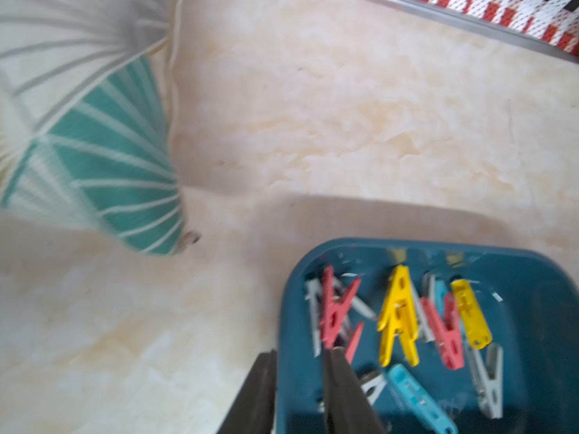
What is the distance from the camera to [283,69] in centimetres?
29.5

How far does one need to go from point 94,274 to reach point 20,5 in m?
0.167

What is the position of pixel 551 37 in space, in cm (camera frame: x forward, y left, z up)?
(42.1, -43.7, 28.0)

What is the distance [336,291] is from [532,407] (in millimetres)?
199

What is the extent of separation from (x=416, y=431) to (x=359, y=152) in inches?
9.53

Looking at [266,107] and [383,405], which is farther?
[266,107]

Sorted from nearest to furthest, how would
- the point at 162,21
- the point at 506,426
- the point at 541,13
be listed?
the point at 162,21, the point at 506,426, the point at 541,13

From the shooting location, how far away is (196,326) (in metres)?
0.214

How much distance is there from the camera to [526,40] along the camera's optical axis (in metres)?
0.398

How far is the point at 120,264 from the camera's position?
0.714ft

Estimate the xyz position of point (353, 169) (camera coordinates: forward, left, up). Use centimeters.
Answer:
(27.5, -6.8, 4.7)

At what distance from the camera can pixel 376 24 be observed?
1.110 feet

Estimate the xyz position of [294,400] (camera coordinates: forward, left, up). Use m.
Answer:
(0.205, -0.005, -0.133)

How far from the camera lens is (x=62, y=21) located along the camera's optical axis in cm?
11.3

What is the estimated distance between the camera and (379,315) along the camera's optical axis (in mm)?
227

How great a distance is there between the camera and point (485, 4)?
15.82 inches

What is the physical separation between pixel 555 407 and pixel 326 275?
21.5 centimetres

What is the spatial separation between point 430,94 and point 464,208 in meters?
0.140

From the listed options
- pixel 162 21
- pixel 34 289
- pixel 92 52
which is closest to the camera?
pixel 92 52

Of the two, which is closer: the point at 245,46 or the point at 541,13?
the point at 245,46

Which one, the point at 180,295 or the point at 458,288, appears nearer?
the point at 180,295

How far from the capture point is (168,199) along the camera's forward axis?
138mm
